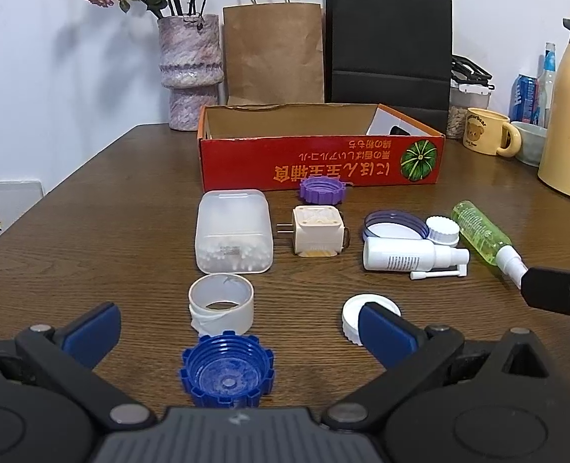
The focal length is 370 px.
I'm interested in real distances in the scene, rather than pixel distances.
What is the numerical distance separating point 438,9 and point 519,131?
0.287m

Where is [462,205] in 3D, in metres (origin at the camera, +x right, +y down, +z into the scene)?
(0.197, -0.026, 0.379)

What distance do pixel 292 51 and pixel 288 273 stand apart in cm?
55.3

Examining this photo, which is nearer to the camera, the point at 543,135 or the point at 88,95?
the point at 543,135

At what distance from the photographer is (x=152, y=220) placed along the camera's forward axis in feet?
1.286

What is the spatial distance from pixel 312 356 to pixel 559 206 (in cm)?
48.4

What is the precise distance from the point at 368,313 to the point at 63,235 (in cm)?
35.1

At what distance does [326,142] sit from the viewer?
1.456 ft

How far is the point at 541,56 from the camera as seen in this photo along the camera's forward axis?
2.422ft

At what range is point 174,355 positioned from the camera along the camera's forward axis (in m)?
0.231

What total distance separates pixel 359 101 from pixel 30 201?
0.949 m

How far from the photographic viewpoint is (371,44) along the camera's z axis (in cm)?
65.3

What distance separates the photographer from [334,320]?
0.875ft

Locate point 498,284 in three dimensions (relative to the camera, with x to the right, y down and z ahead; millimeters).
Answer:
(198, 50, 301)

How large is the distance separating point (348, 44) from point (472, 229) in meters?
0.475

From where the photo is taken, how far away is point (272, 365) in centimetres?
20.7

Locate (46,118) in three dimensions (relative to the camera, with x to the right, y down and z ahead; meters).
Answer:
(-0.630, -0.301, 0.813)

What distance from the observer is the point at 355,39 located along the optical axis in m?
0.649

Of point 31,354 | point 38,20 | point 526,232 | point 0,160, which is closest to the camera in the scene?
point 31,354

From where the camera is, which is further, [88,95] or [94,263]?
[88,95]

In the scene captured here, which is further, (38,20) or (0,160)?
(0,160)

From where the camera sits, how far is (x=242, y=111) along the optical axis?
0.627 meters

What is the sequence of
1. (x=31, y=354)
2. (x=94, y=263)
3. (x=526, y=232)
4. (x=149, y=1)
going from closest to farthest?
(x=31, y=354) < (x=94, y=263) < (x=526, y=232) < (x=149, y=1)
